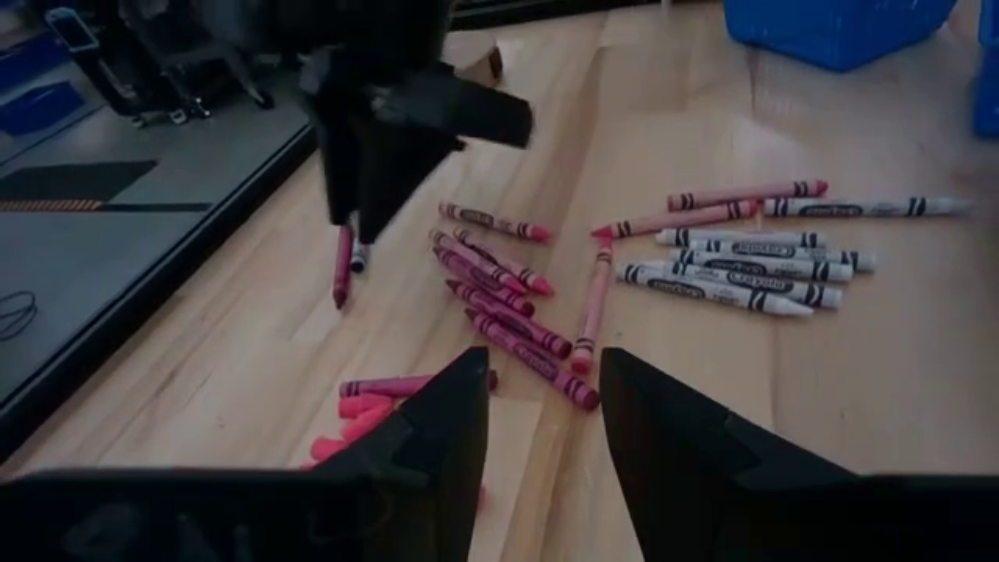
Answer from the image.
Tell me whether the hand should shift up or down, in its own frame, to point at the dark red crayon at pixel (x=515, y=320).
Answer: down
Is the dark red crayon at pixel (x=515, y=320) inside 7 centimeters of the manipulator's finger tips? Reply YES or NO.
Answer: NO
